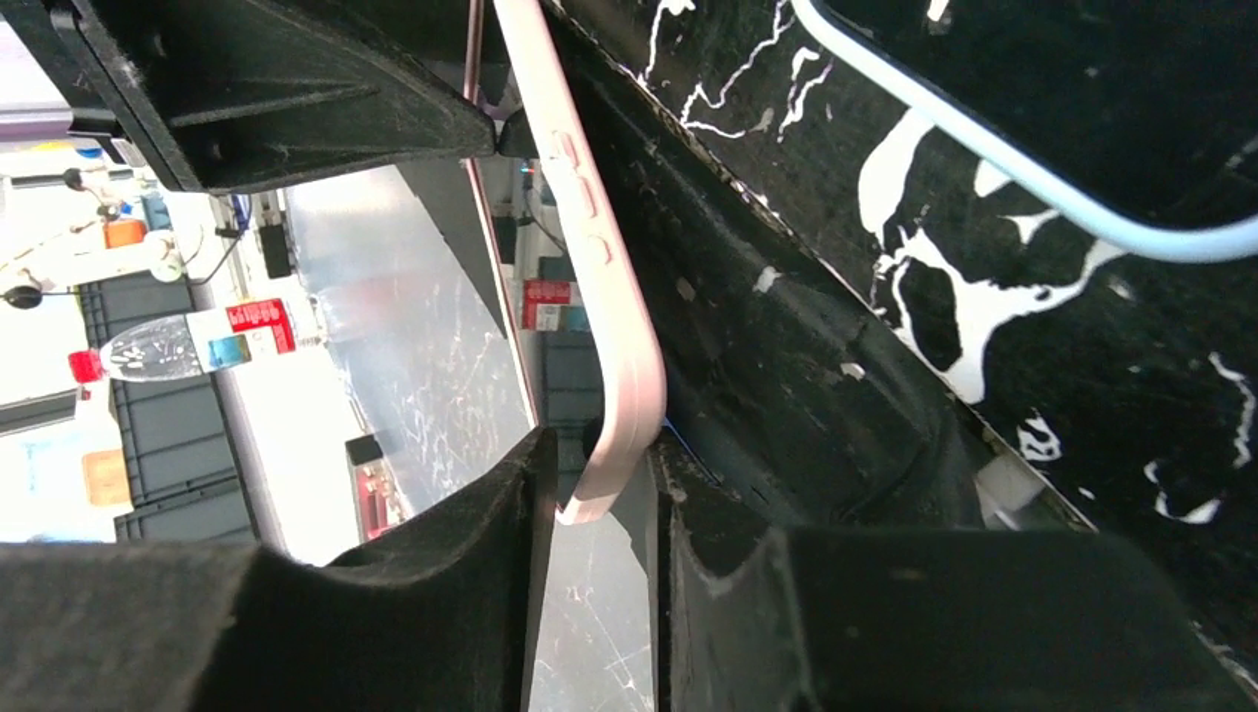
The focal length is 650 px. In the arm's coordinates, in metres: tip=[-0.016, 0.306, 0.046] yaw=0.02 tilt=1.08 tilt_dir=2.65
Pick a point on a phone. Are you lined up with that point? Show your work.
Phone: pixel (1094, 92)
Where the gripper would land if lowered vertically: (706, 403)
Error right in the picture ~ 0.078 m
Error up in the picture ~ 0.075 m
Picture right, in the arm's axes = (cos(yaw), sin(yaw)) = (cos(0.02), sin(0.02)) = (1.000, 0.020)
Picture up, in the arm's axes = (-sin(yaw), cos(yaw)) = (-0.020, 1.000)
Move = error right * picture right + error up * picture up = 0.078 * (1.000, 0.020) + 0.075 * (-0.020, 1.000) = (0.076, 0.077) m
Goal = tip + move = (-0.016, 0.306) + (0.076, 0.077) = (0.060, 0.383) m
Length of the move = sqrt(0.076**2 + 0.077**2) = 0.108 m
Lined up (within 0.02 m)? 0.108 >= 0.02, so no
